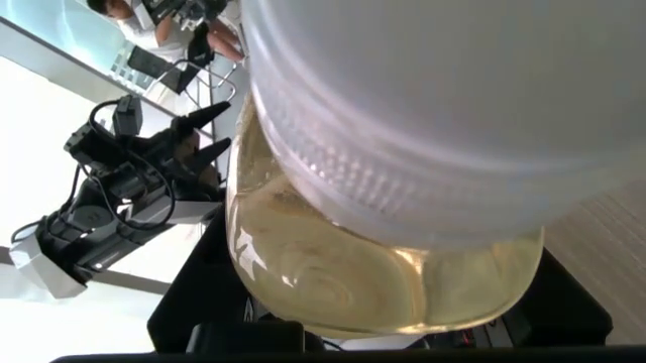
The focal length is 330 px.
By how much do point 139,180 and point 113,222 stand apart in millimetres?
86

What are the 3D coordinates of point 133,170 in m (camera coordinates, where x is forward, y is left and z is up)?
(0.518, 0.298, 0.013)

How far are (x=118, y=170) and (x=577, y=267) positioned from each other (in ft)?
1.999

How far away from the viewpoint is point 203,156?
54.8 cm

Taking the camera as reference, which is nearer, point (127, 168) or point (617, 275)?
point (617, 275)

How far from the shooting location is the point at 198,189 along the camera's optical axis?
566 mm

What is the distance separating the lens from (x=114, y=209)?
53.0 cm

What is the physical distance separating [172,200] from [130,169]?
7.7 cm

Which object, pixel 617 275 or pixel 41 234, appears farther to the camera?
pixel 41 234

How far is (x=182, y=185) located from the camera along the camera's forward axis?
0.549 m

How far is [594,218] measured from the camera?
33.0cm

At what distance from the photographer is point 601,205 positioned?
0.331 metres

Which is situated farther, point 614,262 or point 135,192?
point 135,192

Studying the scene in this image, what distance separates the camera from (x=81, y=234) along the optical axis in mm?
534

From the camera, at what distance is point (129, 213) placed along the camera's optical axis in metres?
0.538

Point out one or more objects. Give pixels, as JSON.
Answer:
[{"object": "bottle", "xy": [393, 202]}]

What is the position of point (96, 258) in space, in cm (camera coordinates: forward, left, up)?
(55.0, 38.0, -13.4)

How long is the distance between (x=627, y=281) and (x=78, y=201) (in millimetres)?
691
